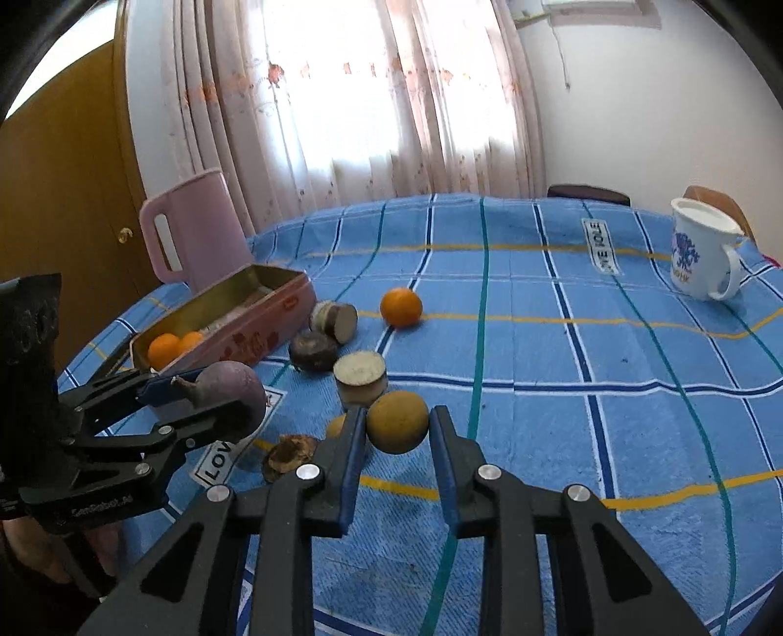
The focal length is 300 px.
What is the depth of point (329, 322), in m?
0.240
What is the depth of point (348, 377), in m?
0.176
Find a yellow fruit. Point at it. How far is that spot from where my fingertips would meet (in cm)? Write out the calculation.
Where the fingertips would meet: pixel (397, 419), depth ≈ 12.9 cm
Yellow fruit: pixel (398, 422), depth ≈ 11.3 cm
Forward = object depth - fingertip depth = 11.3 - 12.9 = -1.6 cm
Right of the fingertips ≈ 0.0 cm
Down from the fingertips ≈ -0.4 cm
Distance = √(forward² + right² + down²) = √((-1.6)² + 0.0² + (-0.4)²) = 1.6 cm
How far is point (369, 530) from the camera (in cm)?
12.1
